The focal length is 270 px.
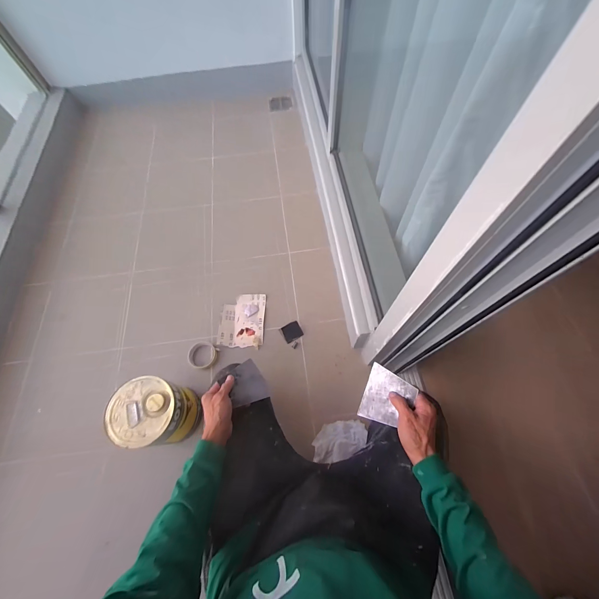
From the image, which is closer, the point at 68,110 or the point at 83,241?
the point at 83,241

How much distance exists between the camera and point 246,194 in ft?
3.94

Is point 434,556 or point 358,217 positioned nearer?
point 434,556

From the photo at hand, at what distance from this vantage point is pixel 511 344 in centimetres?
86.8

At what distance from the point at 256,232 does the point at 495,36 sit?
2.918 feet

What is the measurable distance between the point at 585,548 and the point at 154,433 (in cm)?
100.6

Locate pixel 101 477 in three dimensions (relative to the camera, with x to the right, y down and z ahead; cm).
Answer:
(-64.6, 58.2, 89.7)

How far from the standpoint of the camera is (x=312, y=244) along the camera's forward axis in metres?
1.15

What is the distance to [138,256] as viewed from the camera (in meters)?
1.05

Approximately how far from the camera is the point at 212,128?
1.37 m

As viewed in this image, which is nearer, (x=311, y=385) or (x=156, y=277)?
(x=311, y=385)

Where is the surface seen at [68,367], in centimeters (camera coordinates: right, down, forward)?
(-75.0, 21.9, 89.3)

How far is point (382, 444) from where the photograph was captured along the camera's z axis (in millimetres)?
561

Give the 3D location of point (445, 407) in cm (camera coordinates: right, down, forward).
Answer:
(41.5, 30.8, 78.3)

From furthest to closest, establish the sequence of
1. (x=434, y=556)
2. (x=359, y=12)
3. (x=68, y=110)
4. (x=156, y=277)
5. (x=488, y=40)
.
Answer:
(x=68, y=110) → (x=156, y=277) → (x=359, y=12) → (x=434, y=556) → (x=488, y=40)

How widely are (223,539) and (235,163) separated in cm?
131.9

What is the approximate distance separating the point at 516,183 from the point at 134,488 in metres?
1.28

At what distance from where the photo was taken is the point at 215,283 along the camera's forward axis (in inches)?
40.85

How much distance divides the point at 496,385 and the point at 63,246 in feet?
4.95

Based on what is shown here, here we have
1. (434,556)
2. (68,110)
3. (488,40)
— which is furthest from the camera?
(68,110)

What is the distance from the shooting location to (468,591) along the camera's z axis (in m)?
0.36

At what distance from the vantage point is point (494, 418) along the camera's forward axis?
0.72 m

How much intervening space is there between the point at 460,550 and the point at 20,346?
49.78 inches
